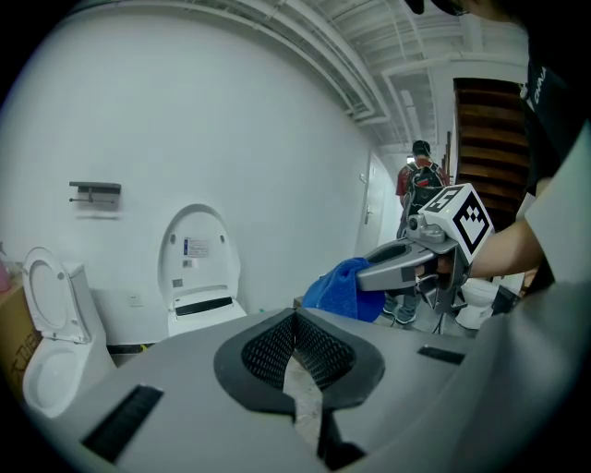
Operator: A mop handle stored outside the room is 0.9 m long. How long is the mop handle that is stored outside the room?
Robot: The mop handle is 0.9 m long.
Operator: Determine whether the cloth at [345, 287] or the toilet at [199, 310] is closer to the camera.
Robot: The cloth is nearer.
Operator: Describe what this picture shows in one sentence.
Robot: A wide-angle view from a gripper shows a white-walled room with several toilets, another hand-held gripper pinching something blue, and a person with a backpack standing farther back.
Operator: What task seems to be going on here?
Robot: Wiping or cleaning a toilet
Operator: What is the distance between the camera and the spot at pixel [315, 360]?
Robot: It's 77 mm away.
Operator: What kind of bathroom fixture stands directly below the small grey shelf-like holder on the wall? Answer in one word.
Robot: Toilet
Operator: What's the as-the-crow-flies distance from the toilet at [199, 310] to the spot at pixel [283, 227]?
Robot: Around 835 mm, point to point.
